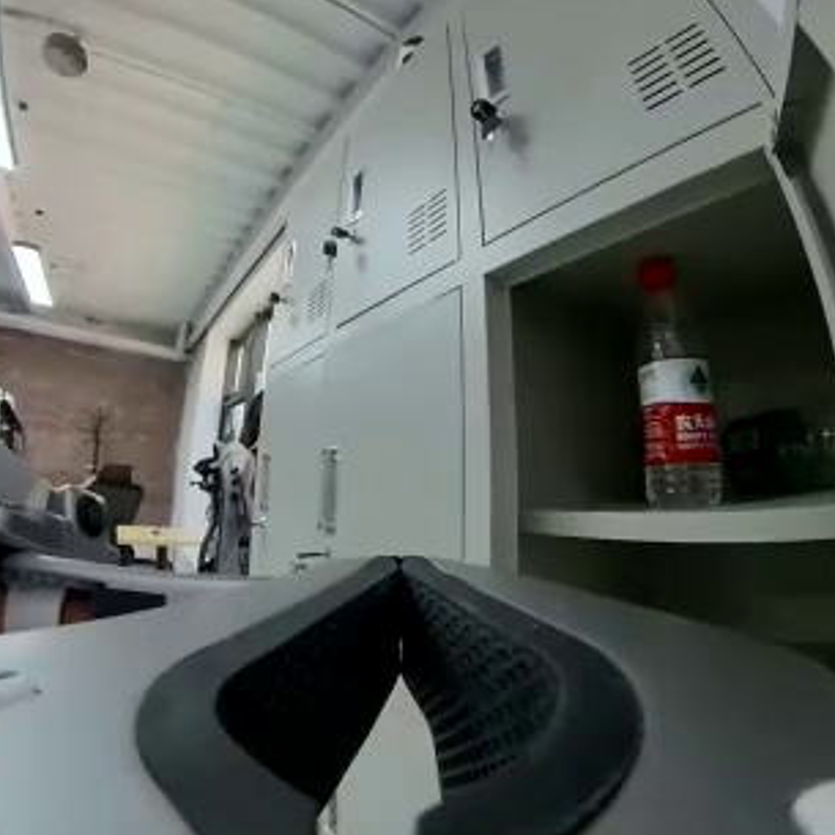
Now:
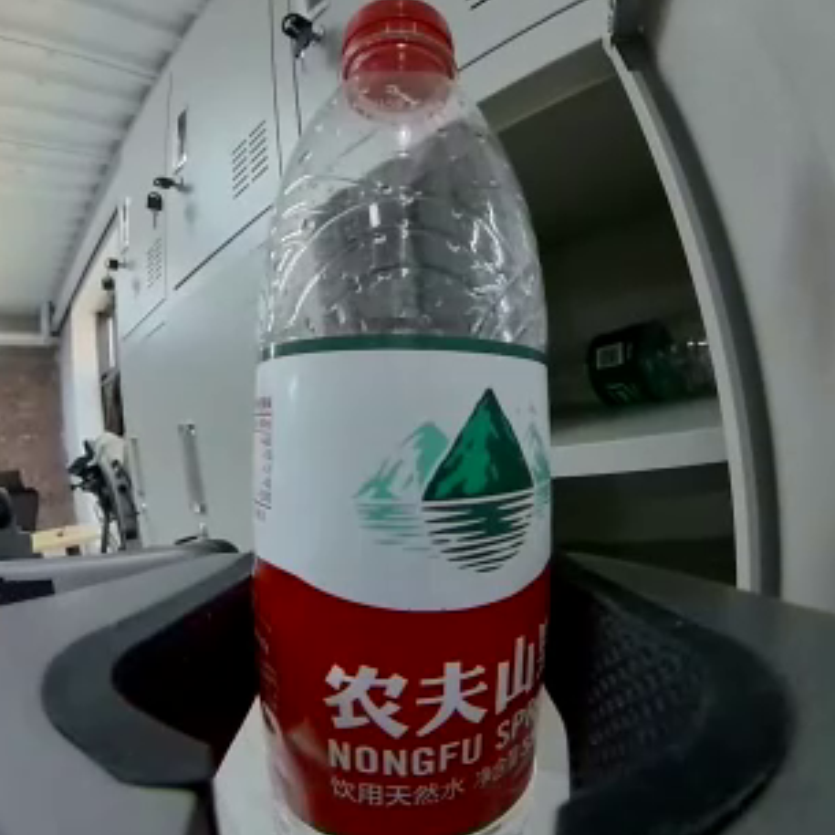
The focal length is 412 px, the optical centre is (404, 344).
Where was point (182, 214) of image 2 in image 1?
[353, 263]
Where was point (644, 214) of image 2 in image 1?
[787, 303]
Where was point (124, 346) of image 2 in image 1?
[271, 371]
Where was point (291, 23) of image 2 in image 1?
[480, 108]
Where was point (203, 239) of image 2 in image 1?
[372, 288]
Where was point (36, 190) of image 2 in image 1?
[195, 221]
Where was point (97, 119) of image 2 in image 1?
[257, 166]
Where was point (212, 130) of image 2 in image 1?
[389, 192]
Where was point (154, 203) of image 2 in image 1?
[329, 250]
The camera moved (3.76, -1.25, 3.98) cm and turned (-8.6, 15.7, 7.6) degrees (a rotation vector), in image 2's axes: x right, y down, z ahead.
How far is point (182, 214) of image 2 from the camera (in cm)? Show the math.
In image 1: (353, 263)
Lens distortion: too large to triangulate
Depth by eye: about 49.6 cm
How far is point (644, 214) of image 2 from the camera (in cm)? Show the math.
In image 1: (787, 303)
Lens distortion: too large to triangulate
Depth by eye: about 48.3 cm
